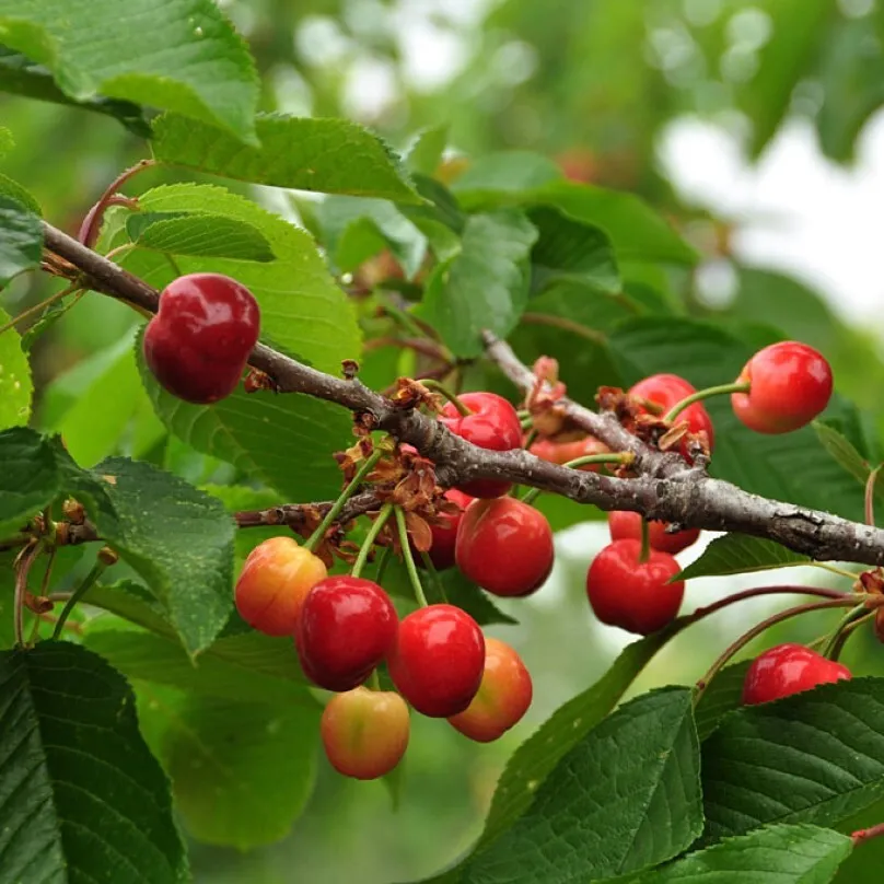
Q1. Looking at this photo, what's the depth of the green leaf near (x=289, y=155)?
A1. 0.347 meters

Q2. As seen in the photo, which lies farther from the camera: the cherry stem near (x=764, y=626) or point (x=97, y=42)?
A2. the cherry stem near (x=764, y=626)

Q3. Between point (x=618, y=528) and the red cherry near (x=201, y=336), what's closest to the camera?
A3. the red cherry near (x=201, y=336)

Q4. depth from camera for point (x=662, y=589)
A4. 0.394 meters

